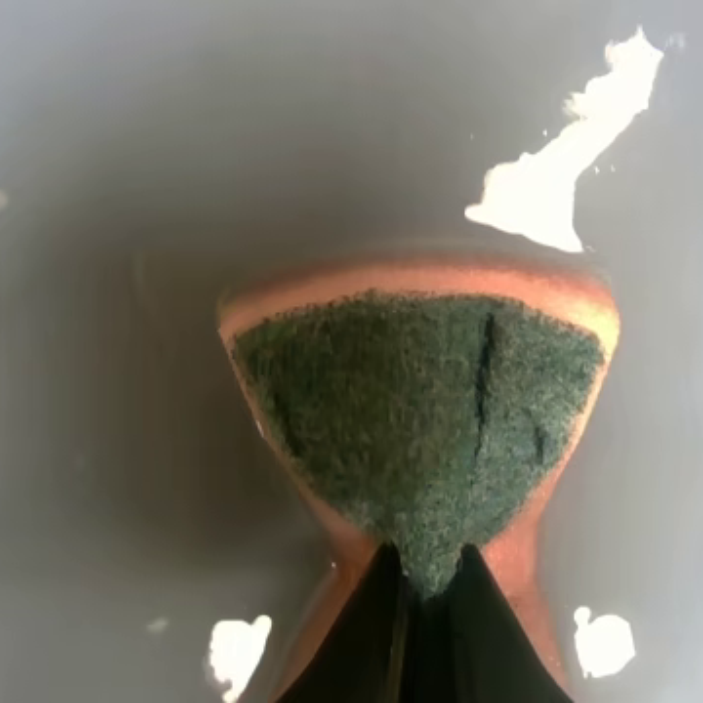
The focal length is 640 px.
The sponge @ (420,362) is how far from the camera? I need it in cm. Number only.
8.8

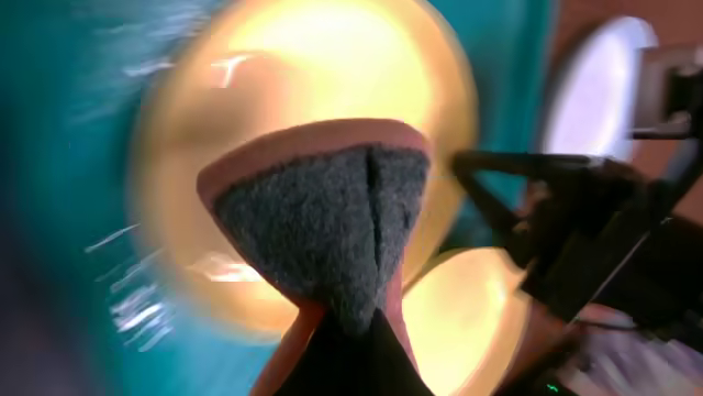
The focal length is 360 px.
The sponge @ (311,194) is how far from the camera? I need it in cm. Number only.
8.4

